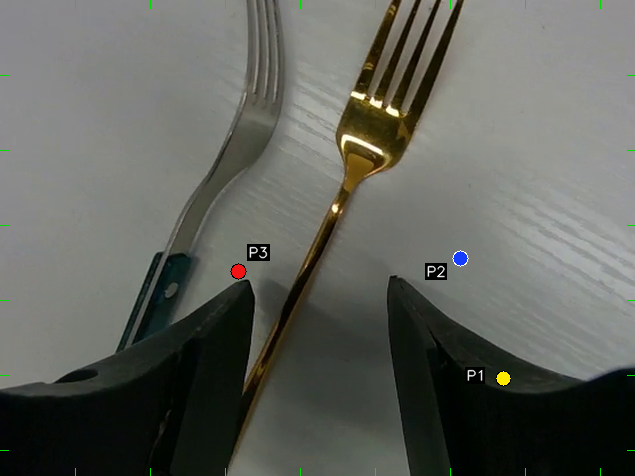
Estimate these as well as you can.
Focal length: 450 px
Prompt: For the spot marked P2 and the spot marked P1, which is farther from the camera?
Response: the spot marked P2

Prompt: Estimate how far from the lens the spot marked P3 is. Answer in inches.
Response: 6.2 in

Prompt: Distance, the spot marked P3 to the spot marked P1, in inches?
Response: 4.2 in

